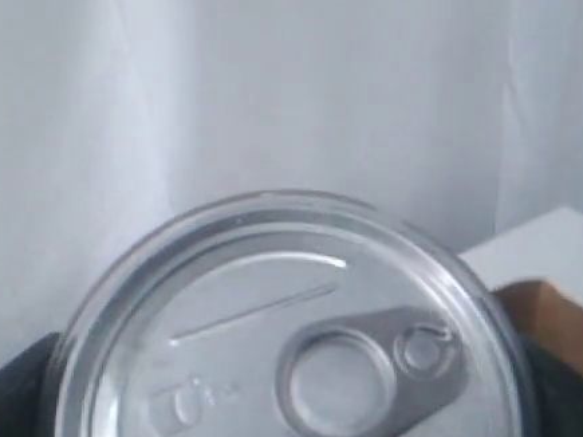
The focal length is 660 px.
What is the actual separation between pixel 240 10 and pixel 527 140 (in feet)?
1.21

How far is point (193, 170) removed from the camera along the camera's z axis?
1.706 ft

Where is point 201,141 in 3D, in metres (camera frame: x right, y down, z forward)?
(-0.070, -0.060, 0.511)

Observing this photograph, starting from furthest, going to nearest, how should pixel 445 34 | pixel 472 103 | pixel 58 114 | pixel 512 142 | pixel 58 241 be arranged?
pixel 512 142
pixel 472 103
pixel 445 34
pixel 58 241
pixel 58 114

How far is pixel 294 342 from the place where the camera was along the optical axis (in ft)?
0.30

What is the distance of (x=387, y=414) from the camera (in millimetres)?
85

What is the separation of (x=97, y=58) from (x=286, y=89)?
151mm

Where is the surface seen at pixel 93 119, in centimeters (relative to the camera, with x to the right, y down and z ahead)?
(-14.0, -7.0, 46.4)

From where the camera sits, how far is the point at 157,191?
1.685 ft

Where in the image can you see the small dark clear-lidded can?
(294, 366)

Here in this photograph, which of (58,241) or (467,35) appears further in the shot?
(467,35)

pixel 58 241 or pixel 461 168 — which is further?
pixel 461 168

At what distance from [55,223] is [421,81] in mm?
334

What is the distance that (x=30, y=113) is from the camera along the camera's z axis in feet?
1.45

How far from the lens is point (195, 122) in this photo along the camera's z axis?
0.50m

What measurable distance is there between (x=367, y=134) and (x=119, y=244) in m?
0.24

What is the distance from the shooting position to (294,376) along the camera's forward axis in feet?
0.29

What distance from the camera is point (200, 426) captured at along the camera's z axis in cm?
8.3
